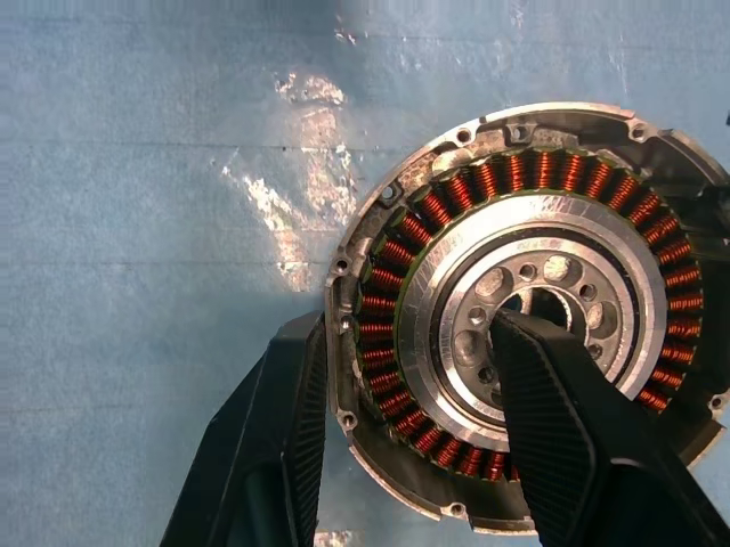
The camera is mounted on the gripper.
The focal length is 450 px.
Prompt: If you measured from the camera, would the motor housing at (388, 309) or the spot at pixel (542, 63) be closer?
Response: The motor housing at (388, 309)

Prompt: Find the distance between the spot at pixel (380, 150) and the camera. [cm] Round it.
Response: About 13 centimeters

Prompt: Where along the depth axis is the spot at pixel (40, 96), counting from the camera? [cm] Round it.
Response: About 12 centimeters

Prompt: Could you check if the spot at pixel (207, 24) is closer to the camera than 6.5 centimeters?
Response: No

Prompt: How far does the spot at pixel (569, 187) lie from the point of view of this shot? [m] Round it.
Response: About 0.10 meters

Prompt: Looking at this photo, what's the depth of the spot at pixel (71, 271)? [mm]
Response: About 121 millimeters

